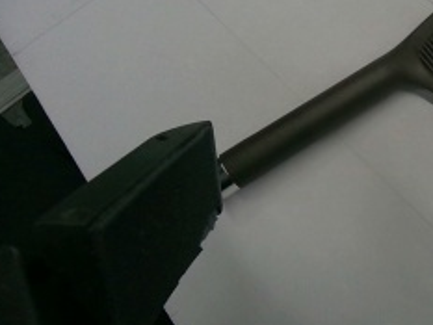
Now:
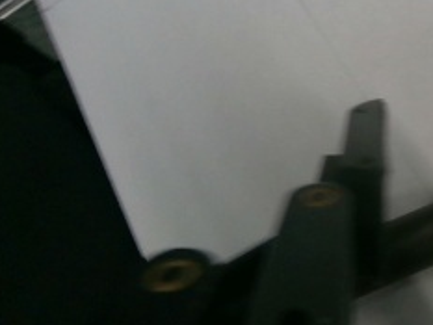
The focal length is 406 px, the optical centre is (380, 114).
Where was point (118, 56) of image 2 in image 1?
[75, 73]
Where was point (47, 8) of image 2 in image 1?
[16, 52]
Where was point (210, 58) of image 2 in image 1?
[148, 60]
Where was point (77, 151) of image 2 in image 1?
[42, 145]
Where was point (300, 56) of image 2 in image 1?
[213, 45]
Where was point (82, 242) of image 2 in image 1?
[49, 206]
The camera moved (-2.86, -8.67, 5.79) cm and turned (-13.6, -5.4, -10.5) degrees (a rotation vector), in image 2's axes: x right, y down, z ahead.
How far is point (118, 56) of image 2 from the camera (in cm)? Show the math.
In image 1: (75, 73)
Lens distortion: small
Without the rotation = (75, 73) rotated by (13.6, 5.4, 10.5) degrees = (134, -75)
Disparity in y = -75 - 56 = -131 px
Pixels from centre = -75 - 114 = -189 px
Depth = (focal length × move down - pixels from centre × move ahead) / disparity = (406 × (-8.67) - (-189) × 5.79) / (-131) = (-3520.02 - (-1094.31)) / (-131) = -2425.71 / (-131) = 18.5 cm
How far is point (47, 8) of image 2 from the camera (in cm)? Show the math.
In image 1: (16, 52)
Lens distortion: small
Without the rotation = (16, 52) rotated by (13.6, 5.4, 10.5) degrees = (79, -107)
Disparity in y = -107 - 8 = -115 px
Pixels from centre = -107 - 114 = -221 px
Depth = (focal length × move down - pixels from centre × move ahead) / disparity = (406 × (-8.67) - (-221) × 5.79) / (-115) = (-3520.02 - (-1279.59)) / (-115) = -2240.43 / (-115) = 19.5 cm
